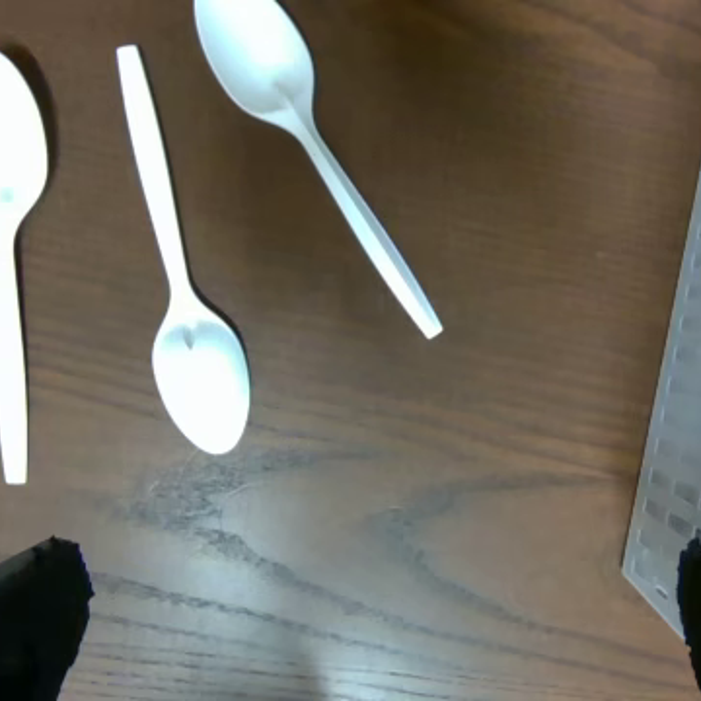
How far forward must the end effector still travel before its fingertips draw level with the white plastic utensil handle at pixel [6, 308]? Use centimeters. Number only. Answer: 16.3
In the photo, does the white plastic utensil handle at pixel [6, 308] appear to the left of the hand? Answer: yes
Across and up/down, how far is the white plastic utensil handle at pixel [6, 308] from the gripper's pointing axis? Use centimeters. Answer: left by 14.9, down by 2.3
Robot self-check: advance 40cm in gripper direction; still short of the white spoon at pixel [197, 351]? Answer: no
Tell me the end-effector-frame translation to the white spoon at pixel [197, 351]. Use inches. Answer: left by 2.9, down by 1.7, forward by 6.4
